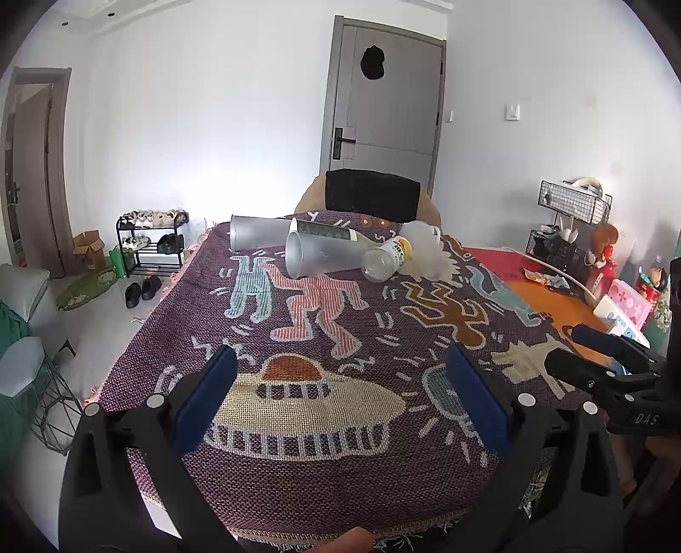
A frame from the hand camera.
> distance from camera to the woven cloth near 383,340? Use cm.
It's roughly 34.1 cm from the lens.
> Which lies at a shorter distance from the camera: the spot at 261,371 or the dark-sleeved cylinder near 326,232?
Going with the spot at 261,371.
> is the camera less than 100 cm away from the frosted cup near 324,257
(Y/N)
Y
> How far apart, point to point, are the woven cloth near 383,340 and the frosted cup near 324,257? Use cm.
~20.2 cm
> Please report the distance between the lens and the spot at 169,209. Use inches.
It's about 68.2 in away.
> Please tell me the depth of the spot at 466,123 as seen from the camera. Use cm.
About 136.0 cm.
